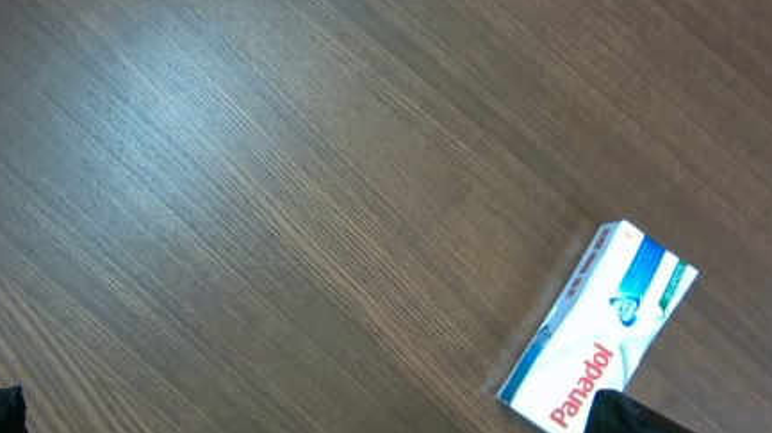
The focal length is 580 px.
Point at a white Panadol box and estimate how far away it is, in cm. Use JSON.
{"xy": [626, 285], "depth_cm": 30.9}
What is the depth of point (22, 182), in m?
0.319
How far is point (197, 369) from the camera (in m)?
0.312
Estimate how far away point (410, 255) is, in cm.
33.0
